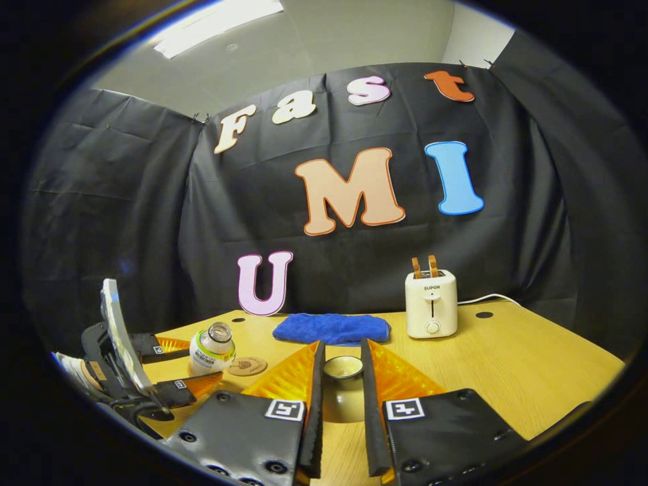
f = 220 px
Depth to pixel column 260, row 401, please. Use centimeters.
approximately 6.2 centimeters
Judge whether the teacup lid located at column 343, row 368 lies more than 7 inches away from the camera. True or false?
false
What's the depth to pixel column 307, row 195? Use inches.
approximately 33.2 inches
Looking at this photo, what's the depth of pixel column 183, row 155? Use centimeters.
approximately 113.7 centimeters
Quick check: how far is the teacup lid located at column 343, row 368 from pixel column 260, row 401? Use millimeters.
approximately 66 millimeters
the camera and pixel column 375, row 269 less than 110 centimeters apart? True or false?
true
